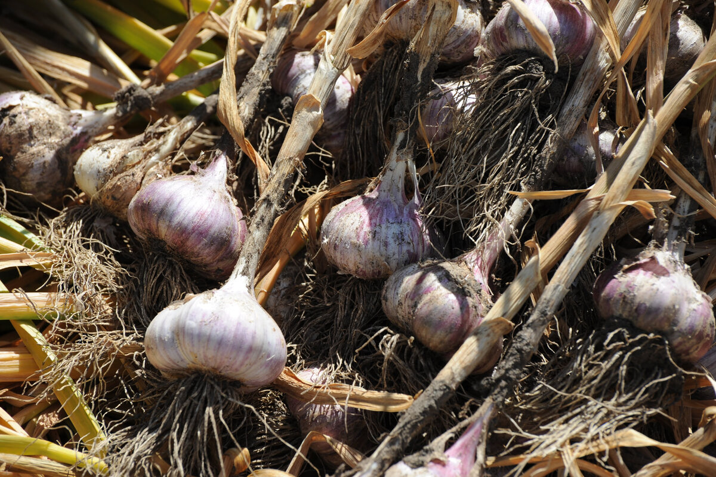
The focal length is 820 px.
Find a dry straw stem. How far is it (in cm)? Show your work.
Pixel: (340, 394)
Edge pixels: (273, 383), (409, 406)
Apparent size = √((409 − 273)² + (406 − 383)²) = 138 px
Real size ≈ 5.4 cm
Depth = focal length × real size / apparent size = 820 × 5.4 / 138 = 32.1 cm
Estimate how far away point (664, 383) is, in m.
0.298
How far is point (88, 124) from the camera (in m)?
0.411
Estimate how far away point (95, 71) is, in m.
0.453
